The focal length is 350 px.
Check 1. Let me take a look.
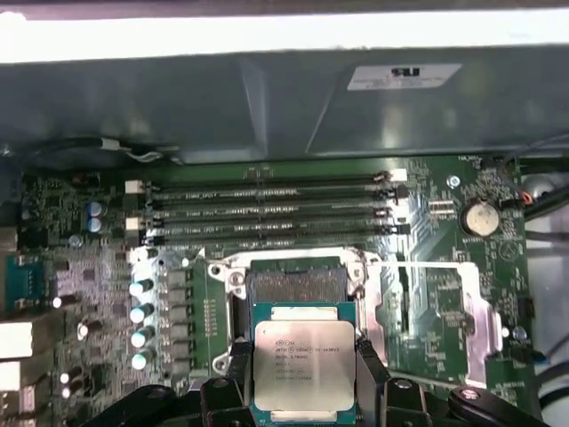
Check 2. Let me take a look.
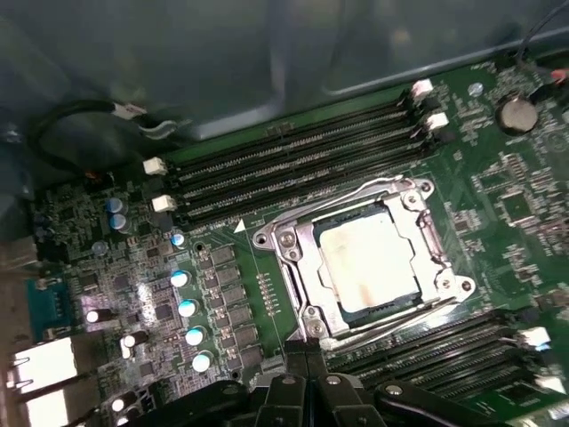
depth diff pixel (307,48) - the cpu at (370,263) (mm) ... -24
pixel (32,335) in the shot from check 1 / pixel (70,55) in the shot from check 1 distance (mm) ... 171
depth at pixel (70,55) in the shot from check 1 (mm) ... 62
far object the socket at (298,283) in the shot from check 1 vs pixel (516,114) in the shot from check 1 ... socket at (298,283) in the shot from check 1
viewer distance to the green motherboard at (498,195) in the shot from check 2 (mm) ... 194
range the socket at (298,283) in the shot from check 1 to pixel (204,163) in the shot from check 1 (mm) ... 90
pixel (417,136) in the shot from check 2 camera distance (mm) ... 193
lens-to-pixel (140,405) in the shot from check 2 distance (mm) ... 162
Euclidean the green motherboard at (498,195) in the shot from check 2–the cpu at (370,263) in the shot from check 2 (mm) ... 85
